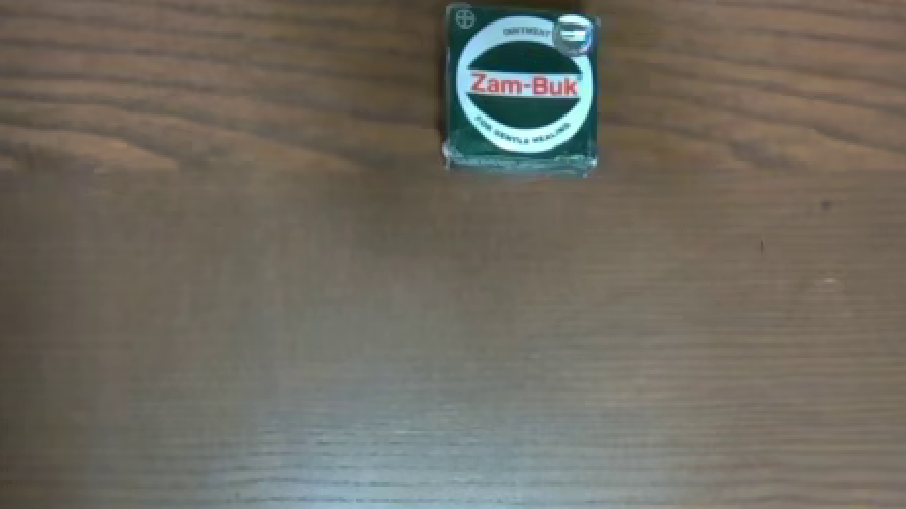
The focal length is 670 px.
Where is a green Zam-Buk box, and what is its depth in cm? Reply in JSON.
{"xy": [522, 54], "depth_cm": 26.9}
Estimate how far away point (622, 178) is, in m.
0.300
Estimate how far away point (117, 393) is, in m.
0.277
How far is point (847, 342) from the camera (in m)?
0.316
